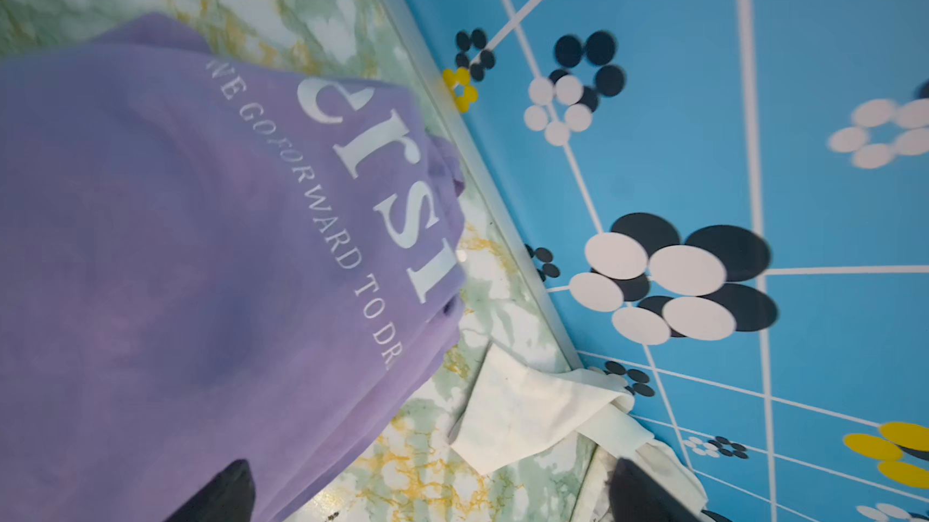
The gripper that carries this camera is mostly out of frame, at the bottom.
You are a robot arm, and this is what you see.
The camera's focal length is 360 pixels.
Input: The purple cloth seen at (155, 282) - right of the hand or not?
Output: No
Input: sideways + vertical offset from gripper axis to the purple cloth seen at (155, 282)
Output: Left 0.094 meters; up 0.027 meters
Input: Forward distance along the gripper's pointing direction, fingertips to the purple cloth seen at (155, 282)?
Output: About 0.052 meters
